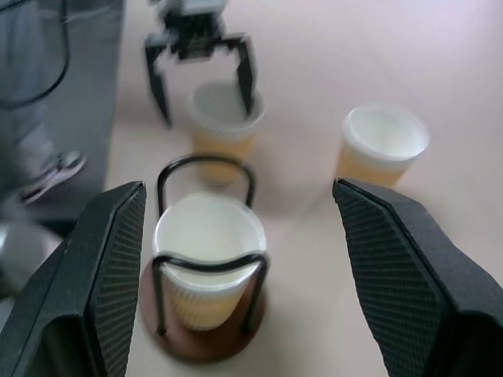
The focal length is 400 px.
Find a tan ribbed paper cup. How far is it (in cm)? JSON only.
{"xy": [384, 139], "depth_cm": 39.9}
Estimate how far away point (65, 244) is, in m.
0.072
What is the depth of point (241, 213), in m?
0.277
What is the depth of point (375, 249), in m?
0.082
